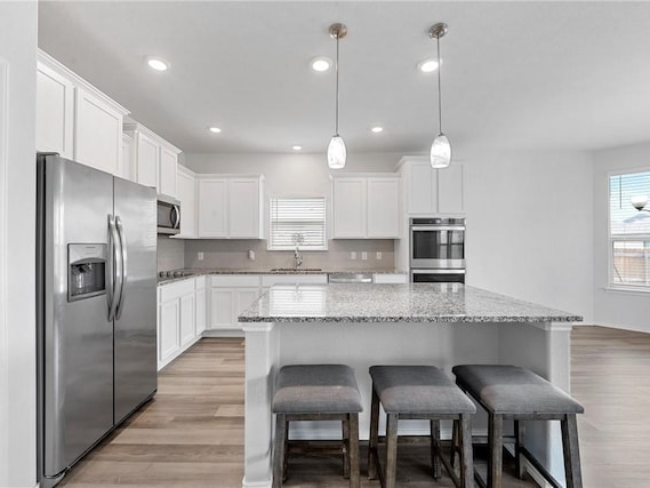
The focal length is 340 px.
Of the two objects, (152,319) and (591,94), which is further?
(591,94)

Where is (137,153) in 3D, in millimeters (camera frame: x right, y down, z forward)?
(-1763, -847, 3206)

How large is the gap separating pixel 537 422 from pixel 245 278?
3581 millimetres

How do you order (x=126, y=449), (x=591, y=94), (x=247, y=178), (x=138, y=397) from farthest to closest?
(x=247, y=178) → (x=591, y=94) → (x=138, y=397) → (x=126, y=449)

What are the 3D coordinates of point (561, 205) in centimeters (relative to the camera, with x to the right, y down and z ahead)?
(364, -60, 535)

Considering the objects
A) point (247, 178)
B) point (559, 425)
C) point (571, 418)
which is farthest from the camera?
point (247, 178)

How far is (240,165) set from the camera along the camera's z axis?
5.32m

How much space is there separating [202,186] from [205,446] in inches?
142

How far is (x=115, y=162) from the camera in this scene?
2669 millimetres

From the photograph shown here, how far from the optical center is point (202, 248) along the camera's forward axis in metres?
5.29

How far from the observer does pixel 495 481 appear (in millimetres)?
1498

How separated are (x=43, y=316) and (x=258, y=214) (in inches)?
131

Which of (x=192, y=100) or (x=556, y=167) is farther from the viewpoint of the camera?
(x=556, y=167)

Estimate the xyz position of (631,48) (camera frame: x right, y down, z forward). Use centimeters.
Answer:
(225, -144, 256)

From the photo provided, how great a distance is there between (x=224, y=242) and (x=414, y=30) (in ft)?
12.9

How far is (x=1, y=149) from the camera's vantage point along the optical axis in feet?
5.14

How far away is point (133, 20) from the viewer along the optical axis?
219cm

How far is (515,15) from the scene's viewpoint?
85.5 inches

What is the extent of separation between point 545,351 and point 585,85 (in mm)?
2743

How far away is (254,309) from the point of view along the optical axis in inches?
68.4

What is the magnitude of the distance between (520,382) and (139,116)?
13.9 feet

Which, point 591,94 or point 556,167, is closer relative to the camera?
point 591,94

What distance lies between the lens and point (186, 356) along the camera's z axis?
394 cm
